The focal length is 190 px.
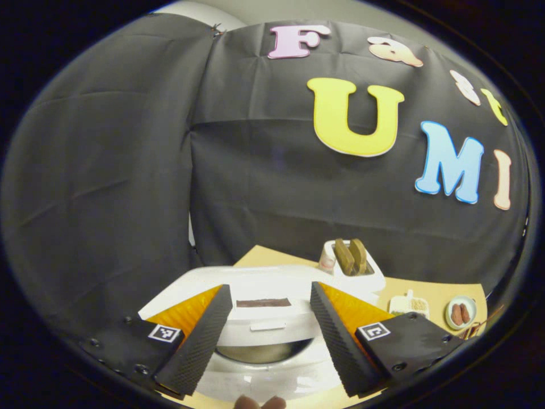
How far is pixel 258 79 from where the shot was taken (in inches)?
23.57

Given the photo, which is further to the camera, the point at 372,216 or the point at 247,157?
the point at 247,157

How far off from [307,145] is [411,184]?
1.410 feet

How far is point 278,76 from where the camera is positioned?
0.570m

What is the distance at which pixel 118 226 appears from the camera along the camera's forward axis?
51.0 centimetres

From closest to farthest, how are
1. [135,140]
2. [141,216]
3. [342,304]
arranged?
1. [342,304]
2. [135,140]
3. [141,216]

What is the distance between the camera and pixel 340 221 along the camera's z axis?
2.210ft

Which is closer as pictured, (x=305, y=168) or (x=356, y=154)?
(x=356, y=154)

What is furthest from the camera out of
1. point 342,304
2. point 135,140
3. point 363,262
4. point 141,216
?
point 141,216

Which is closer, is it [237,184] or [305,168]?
[305,168]

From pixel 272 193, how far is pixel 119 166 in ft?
2.052

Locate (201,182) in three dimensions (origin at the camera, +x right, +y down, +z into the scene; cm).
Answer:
(-34.4, -12.1, 82.5)

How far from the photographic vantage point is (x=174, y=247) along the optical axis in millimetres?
787

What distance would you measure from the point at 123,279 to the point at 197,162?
0.712m

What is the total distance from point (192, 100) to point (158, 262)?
91.5 centimetres

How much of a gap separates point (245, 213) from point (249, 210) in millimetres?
27

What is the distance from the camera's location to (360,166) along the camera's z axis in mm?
580

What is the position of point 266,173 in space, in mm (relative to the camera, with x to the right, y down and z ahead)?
(-23, -139, 708)

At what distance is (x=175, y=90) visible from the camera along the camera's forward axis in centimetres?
58.8

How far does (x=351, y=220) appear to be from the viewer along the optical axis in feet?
2.161

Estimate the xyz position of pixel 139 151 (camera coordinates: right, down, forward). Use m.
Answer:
(-0.523, -0.242, 0.547)

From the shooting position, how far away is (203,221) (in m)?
0.898

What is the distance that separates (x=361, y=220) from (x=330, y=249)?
0.246 m
